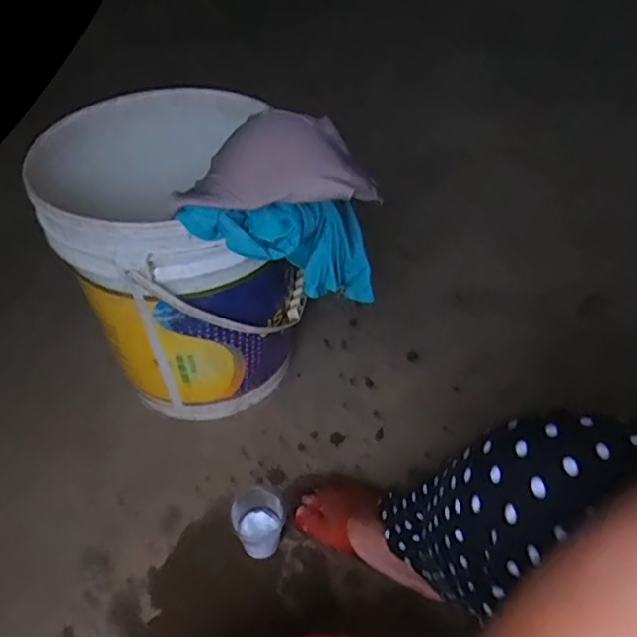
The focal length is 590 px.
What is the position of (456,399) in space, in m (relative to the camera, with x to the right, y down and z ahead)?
(0.201, 0.119, 0.863)

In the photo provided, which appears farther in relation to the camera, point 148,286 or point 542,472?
point 148,286

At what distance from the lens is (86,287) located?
68.7cm

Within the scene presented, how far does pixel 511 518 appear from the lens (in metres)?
0.29

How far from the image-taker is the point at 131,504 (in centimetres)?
75.9

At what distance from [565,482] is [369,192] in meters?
0.35

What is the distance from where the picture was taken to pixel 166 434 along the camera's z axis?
0.82 meters

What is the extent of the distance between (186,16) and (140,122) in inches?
18.75

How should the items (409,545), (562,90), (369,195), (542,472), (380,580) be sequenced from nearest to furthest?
1. (542,472)
2. (409,545)
3. (369,195)
4. (380,580)
5. (562,90)

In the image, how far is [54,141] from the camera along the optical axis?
70.8 cm

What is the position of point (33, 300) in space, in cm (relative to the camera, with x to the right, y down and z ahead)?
(-43.4, -2.8, 89.9)

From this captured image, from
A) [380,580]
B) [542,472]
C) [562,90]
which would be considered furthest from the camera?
[562,90]

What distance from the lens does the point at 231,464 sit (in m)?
0.80

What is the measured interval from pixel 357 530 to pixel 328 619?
0.11m

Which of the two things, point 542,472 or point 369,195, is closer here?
point 542,472

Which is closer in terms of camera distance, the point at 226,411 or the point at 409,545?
the point at 409,545

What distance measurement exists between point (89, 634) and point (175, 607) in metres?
0.10

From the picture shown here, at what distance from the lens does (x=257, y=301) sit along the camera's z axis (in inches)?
28.44

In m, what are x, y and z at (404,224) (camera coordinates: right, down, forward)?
(0.154, -0.168, 1.052)

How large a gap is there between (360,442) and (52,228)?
47.4cm

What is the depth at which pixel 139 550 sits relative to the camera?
70.7 cm

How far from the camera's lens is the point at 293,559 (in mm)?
698

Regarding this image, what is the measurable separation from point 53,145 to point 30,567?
0.51 meters
